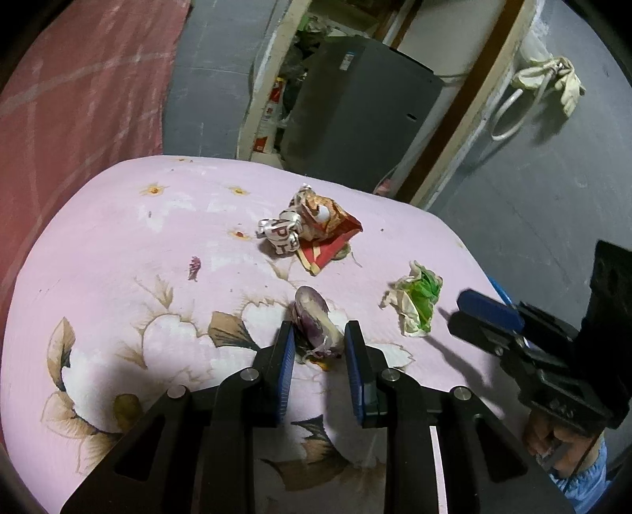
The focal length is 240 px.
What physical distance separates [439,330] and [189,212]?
196 millimetres

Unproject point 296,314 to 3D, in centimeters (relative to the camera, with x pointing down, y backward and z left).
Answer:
(2.4, -12.3, 1.1)

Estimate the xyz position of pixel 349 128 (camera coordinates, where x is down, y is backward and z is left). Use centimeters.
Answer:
(-61.3, -94.3, -14.3)

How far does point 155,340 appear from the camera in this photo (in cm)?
8.3

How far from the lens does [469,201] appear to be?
82.4 centimetres

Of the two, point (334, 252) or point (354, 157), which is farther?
point (354, 157)

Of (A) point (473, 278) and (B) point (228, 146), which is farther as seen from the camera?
(B) point (228, 146)

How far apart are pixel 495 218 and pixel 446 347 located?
84.4cm

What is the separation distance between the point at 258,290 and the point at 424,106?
127.3 centimetres

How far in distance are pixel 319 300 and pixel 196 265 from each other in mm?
70

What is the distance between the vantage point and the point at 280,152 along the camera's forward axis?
1.41 metres

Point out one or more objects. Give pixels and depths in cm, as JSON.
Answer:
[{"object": "pink cloth", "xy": [119, 257], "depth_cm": 9.9}, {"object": "grey cabinet", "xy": [355, 115], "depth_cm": 89.5}, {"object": "purple onion peel", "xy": [316, 322], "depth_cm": 11.3}]

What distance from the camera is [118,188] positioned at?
0.13 meters

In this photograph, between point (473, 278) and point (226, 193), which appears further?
point (473, 278)

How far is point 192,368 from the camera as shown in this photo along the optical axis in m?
0.08

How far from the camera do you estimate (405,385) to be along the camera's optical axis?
7.1 centimetres

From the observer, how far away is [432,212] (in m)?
0.95

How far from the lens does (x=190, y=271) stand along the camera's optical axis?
0.385ft
